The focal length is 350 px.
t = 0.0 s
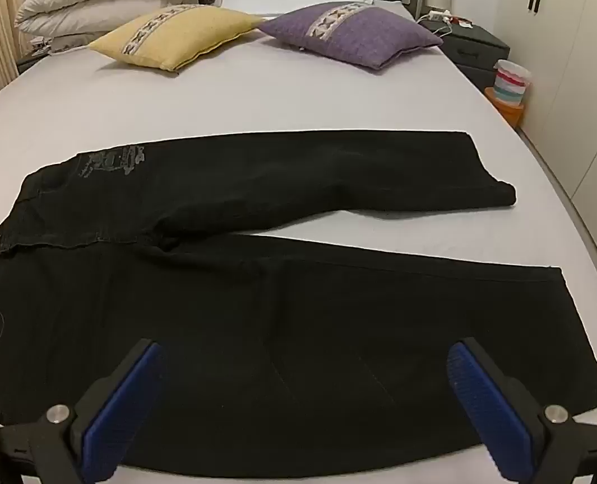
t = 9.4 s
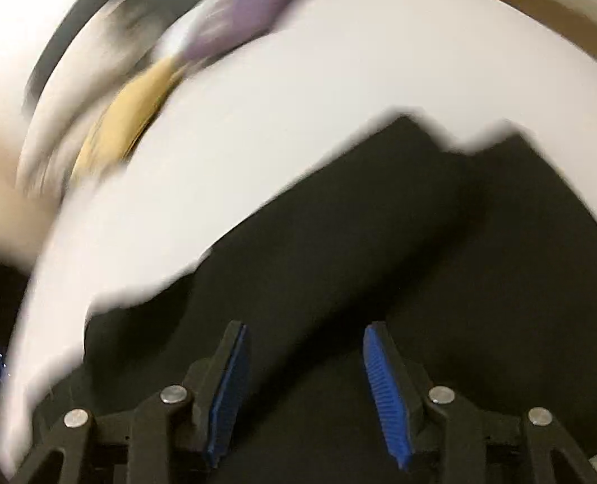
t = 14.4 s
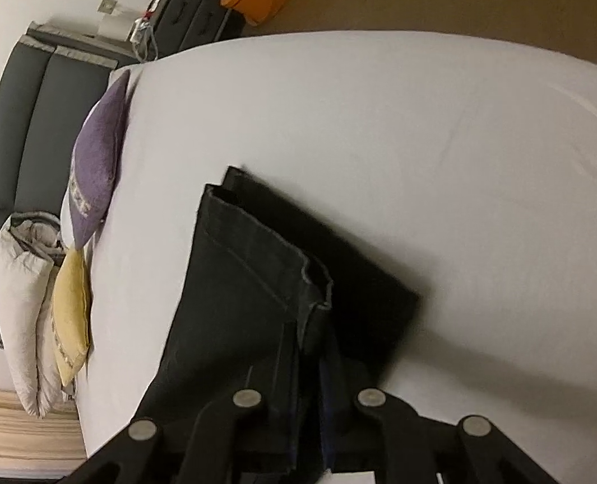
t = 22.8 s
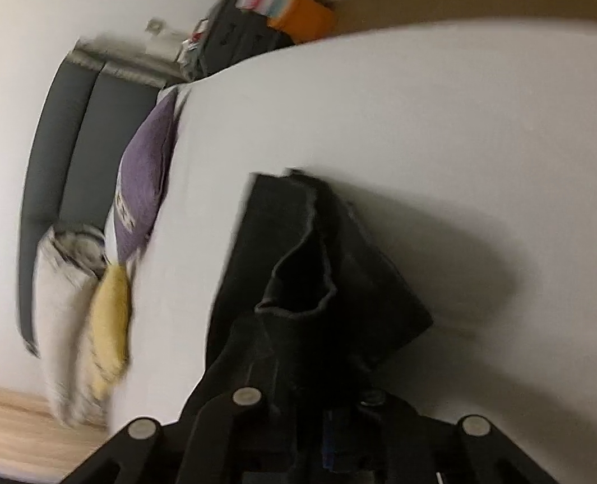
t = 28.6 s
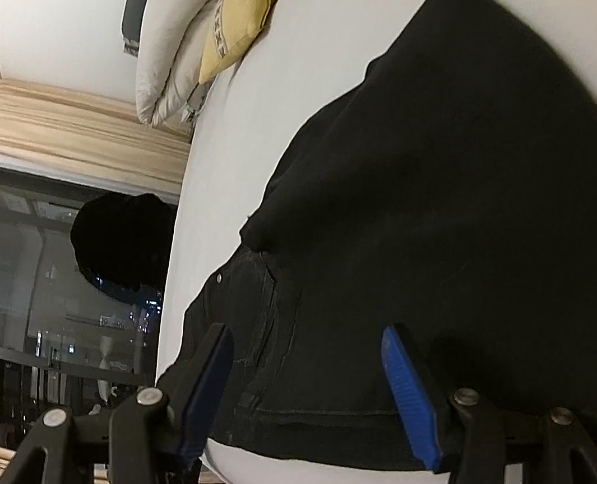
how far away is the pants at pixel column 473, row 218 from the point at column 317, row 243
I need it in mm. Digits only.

114

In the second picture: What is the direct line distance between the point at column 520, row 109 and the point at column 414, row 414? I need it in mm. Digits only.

236

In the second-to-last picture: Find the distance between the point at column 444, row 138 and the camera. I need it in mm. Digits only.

131

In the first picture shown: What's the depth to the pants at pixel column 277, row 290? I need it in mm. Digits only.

298

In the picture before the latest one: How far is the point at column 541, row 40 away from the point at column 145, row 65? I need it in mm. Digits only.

2300

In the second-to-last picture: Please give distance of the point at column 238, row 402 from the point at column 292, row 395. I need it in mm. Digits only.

16

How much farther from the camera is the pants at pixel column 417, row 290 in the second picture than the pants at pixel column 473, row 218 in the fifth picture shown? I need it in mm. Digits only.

41

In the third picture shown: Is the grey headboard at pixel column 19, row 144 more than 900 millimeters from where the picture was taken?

Yep.

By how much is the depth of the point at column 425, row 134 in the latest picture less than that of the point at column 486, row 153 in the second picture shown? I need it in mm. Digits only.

33

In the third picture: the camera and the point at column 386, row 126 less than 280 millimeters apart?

Yep.

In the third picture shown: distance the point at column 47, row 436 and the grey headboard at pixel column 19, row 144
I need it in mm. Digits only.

1963

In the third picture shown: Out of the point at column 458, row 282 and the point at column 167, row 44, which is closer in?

point at column 458, row 282

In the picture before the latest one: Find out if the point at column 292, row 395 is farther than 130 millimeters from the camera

Nope.

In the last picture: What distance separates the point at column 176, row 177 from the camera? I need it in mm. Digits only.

2244

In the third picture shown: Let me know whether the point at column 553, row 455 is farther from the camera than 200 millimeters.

Nope.

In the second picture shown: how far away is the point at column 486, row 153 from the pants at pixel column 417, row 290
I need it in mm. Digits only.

104

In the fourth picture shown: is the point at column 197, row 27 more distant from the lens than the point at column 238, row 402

Yep.

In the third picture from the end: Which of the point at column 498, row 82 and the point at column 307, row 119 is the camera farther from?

point at column 307, row 119

